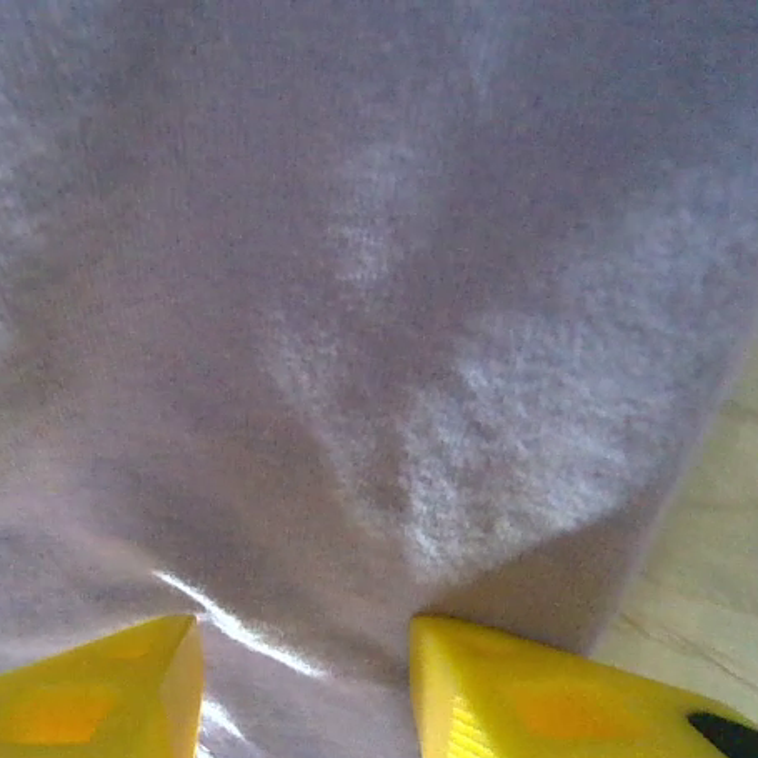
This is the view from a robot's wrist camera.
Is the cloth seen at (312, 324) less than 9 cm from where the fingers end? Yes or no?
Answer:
Yes.
